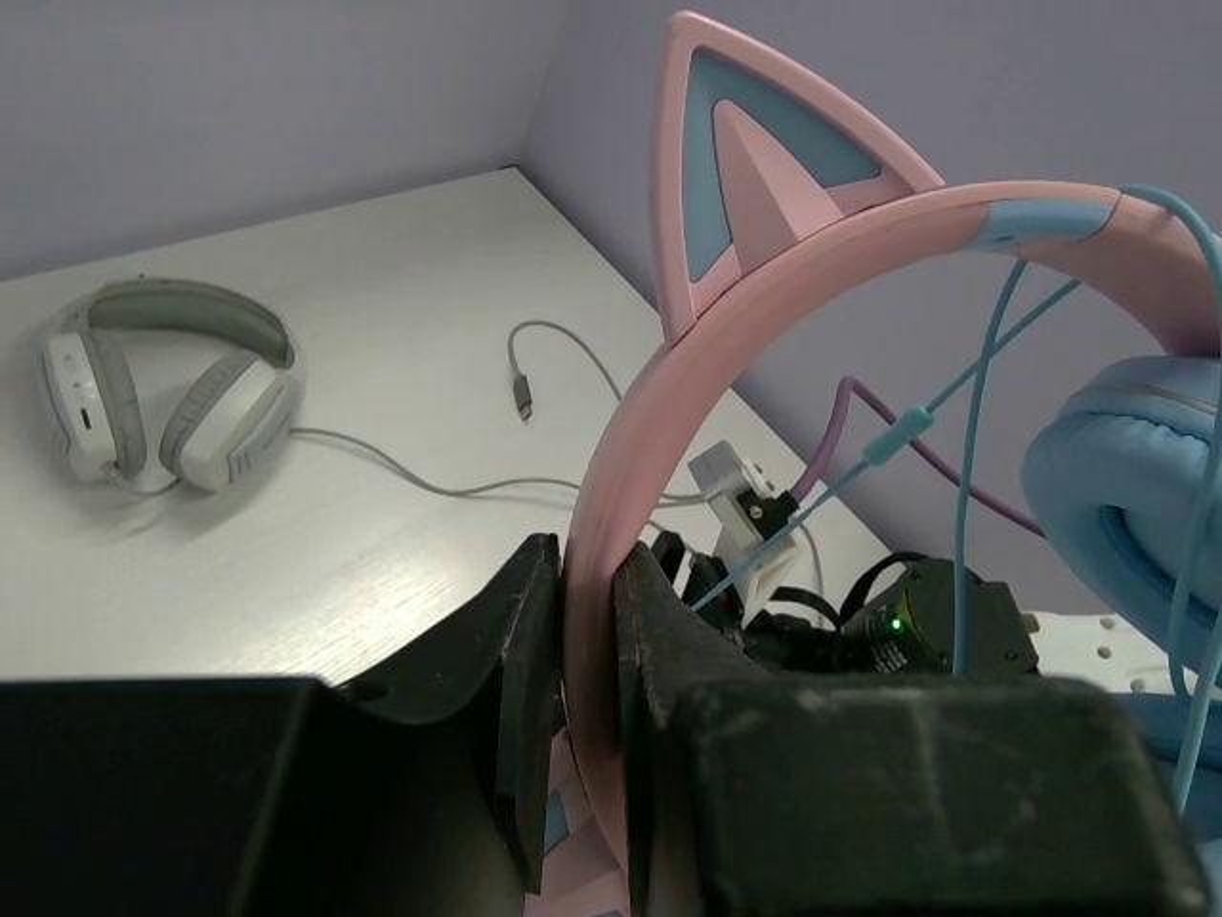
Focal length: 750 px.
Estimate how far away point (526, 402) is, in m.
0.748
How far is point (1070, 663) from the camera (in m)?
0.390
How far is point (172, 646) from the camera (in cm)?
50.9
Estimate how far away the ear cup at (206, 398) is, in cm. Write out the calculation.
Real size ≈ 9.7 cm
Edges: (164, 465), (237, 351)
Size in pixels = sqrt((237 - 164)^2 + (465 - 351)^2) = 135 px
Distance = focal length * real size / size in pixels = 750 * 9.7 / 135 = 53.9 cm
